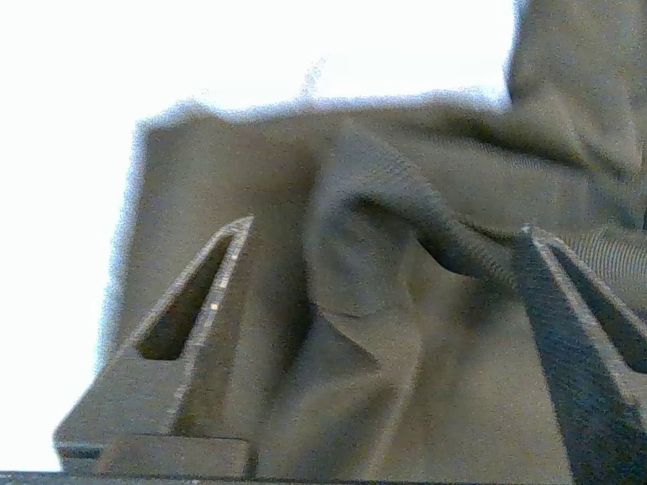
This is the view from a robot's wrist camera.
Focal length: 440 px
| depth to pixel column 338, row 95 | 0.25 m |
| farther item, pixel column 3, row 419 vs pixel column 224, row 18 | Pixel column 224, row 18 |
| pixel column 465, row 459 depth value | 0.19 m |
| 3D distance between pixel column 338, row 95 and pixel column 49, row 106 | 0.14 m |
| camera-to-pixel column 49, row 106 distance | 0.22 m |
